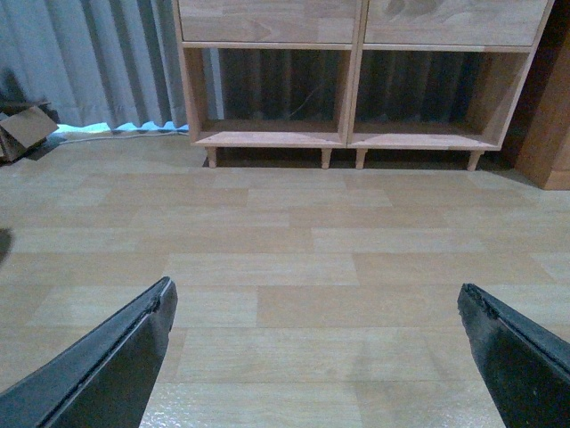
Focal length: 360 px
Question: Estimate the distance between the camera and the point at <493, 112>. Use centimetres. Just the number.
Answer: 146.6

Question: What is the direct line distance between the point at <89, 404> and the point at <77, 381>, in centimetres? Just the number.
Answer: 0.6

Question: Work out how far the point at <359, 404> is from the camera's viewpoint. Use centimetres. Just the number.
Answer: 60.7

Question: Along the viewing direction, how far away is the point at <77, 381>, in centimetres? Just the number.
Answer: 6.3

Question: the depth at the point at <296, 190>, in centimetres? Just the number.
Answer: 125.9

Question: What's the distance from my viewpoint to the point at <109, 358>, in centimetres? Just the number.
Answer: 7.0

